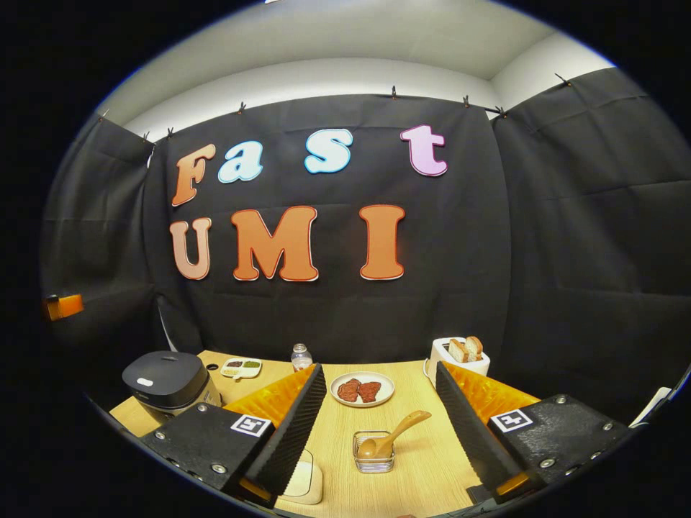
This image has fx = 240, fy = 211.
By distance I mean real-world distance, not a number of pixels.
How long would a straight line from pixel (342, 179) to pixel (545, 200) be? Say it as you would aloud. Eighty centimetres
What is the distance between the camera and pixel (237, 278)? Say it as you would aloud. Eighty-nine centimetres
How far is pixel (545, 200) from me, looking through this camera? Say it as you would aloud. Fifty-eight centimetres
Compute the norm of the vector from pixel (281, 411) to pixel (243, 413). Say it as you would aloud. Two centimetres
